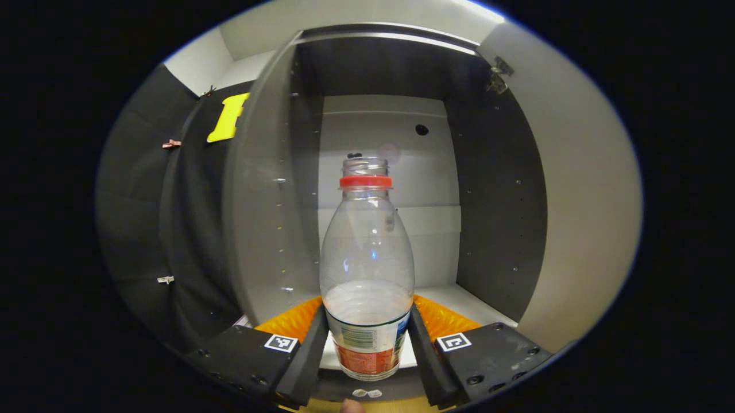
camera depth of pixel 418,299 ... 12.4 cm.
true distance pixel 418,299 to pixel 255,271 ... 15.9 cm.
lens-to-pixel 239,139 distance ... 13.4 cm.
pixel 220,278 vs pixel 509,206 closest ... Pixel 509,206.
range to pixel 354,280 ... 9.2 cm.
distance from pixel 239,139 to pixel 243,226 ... 9.5 cm.
